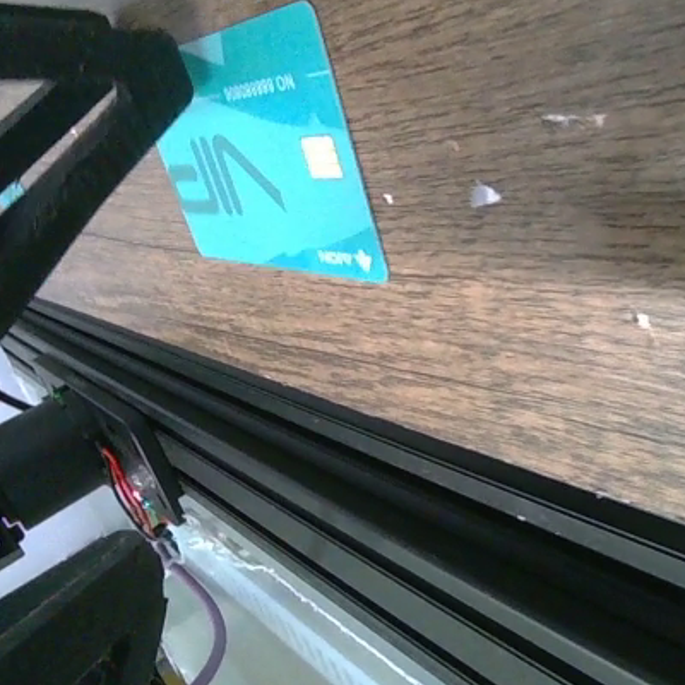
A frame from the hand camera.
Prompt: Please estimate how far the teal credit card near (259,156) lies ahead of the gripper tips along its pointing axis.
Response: 80 mm

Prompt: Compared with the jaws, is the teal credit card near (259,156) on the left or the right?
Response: left

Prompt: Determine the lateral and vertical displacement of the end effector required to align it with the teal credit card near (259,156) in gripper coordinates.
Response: left by 39 mm, up by 44 mm

